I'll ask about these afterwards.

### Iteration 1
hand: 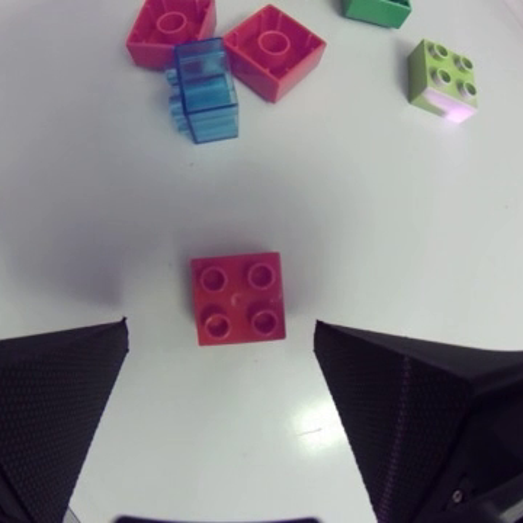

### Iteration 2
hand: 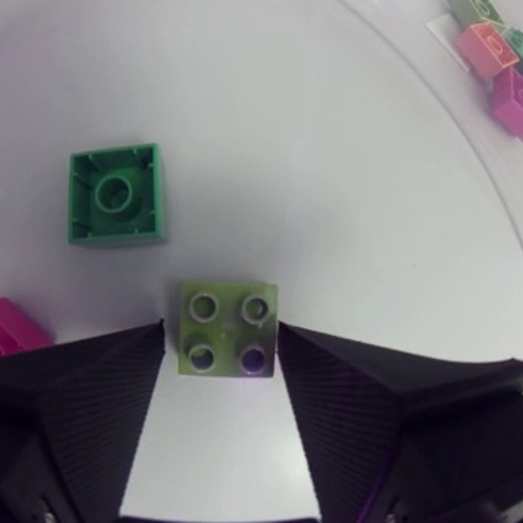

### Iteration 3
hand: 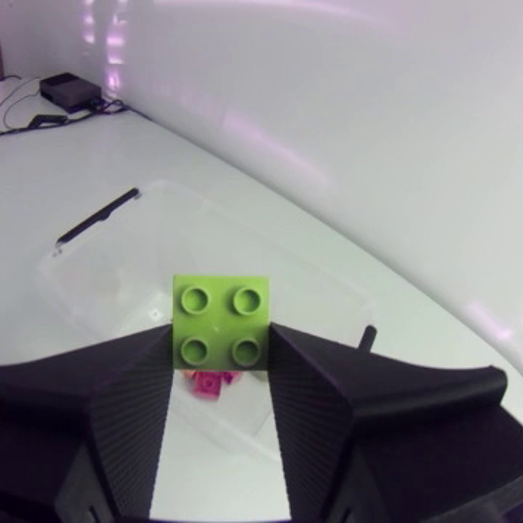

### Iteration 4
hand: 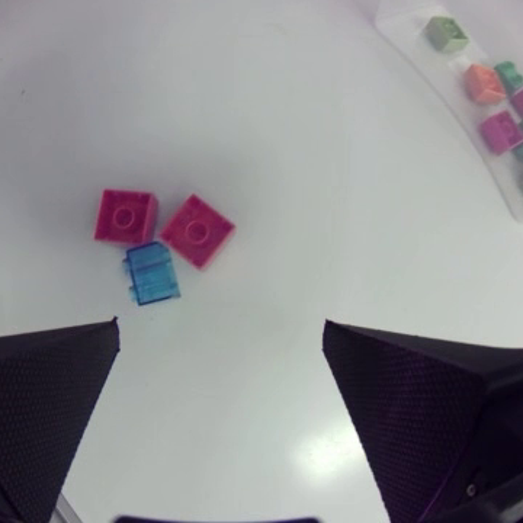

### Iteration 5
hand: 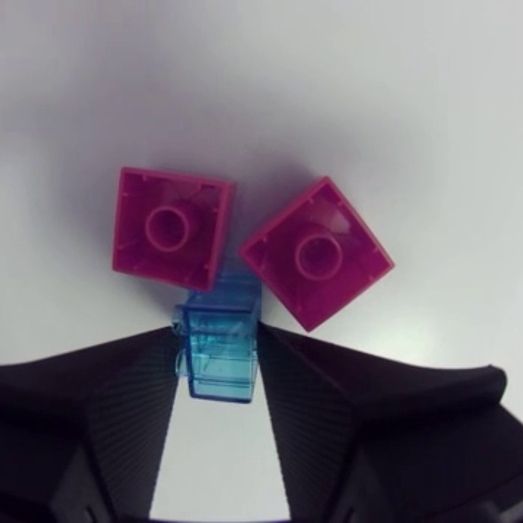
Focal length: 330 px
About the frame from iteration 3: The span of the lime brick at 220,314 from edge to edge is 3.0 cm.
